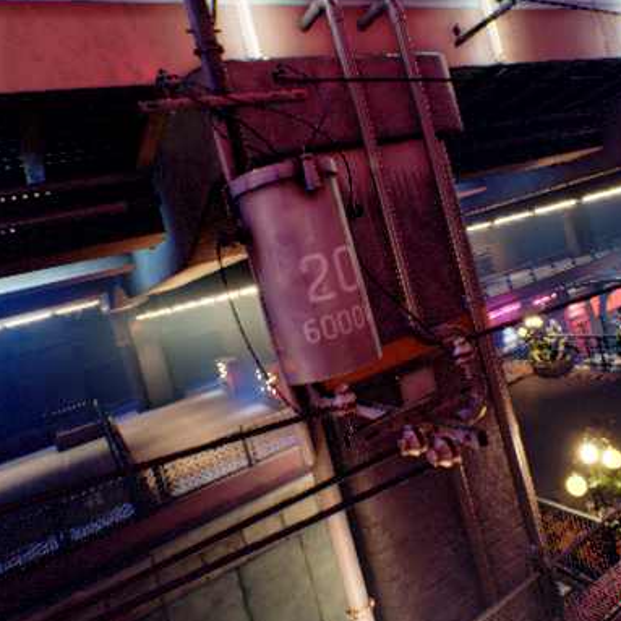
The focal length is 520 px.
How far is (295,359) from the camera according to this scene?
3.92 meters

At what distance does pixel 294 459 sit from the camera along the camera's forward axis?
1669 centimetres

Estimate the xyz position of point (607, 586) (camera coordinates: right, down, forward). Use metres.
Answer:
(3.85, 3.52, 6.65)

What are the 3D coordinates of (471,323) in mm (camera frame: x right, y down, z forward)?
(2499, 176, 7815)

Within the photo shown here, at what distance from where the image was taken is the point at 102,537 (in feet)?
47.7

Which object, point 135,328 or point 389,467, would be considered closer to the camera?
point 389,467

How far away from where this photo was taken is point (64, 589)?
14174 millimetres

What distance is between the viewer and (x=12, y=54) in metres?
6.31

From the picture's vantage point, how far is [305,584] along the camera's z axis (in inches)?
651

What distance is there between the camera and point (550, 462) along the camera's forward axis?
1284 cm

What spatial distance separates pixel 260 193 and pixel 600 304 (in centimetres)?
4189

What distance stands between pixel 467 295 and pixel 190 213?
178 inches

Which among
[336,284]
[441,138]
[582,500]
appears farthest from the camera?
[582,500]

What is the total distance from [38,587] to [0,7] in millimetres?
13181

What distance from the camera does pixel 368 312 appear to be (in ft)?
13.2

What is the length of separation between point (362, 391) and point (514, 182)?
50.7 ft

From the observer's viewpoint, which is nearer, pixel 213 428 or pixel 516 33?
pixel 516 33

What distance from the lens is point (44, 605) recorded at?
1377 cm

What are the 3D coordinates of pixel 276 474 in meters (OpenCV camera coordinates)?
(-0.93, 4.91, 16.45)

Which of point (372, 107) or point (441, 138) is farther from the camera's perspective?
point (441, 138)

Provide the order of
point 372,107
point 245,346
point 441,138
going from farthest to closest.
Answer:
point 245,346 > point 441,138 > point 372,107

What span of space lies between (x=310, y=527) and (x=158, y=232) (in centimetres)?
1077

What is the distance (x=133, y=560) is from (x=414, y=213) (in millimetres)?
12246
